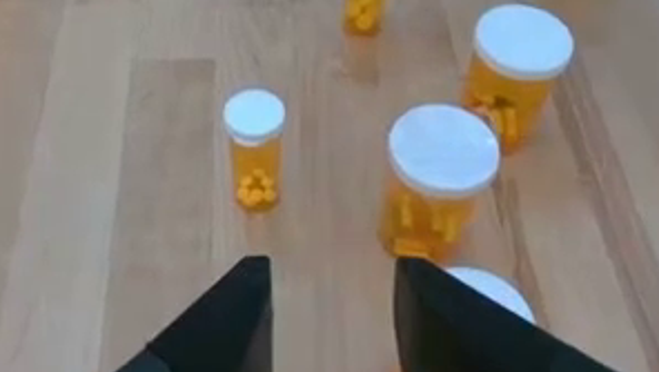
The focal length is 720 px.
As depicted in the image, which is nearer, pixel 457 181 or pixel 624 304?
pixel 457 181

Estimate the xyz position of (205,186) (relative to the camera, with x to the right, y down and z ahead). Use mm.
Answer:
(-63, 0, 359)

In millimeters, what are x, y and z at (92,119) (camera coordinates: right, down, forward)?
(-128, -36, 378)

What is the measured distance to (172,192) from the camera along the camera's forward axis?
355 mm

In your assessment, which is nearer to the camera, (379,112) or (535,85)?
(535,85)

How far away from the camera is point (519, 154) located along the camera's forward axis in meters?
0.38

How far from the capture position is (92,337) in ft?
1.01

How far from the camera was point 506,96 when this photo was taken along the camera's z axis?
0.35 m

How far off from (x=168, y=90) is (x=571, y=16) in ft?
0.82

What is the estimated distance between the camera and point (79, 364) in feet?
0.98

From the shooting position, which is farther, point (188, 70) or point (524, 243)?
point (188, 70)

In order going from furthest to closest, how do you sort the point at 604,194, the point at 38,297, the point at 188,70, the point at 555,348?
the point at 188,70
the point at 604,194
the point at 38,297
the point at 555,348

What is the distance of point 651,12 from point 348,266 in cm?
26.7

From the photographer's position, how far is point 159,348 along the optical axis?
7.5 centimetres

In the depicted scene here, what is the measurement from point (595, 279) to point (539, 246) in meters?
0.03

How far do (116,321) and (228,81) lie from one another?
0.502ft

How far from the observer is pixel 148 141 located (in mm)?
373

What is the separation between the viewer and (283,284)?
33.0 cm

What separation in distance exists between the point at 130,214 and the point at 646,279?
24.4 cm

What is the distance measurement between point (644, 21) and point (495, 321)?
0.42 m

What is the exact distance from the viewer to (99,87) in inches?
15.42

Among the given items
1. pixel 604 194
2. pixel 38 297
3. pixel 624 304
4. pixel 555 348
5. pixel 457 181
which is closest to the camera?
pixel 555 348

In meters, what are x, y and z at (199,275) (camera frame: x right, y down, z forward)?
(-0.060, 0.041, 0.329)
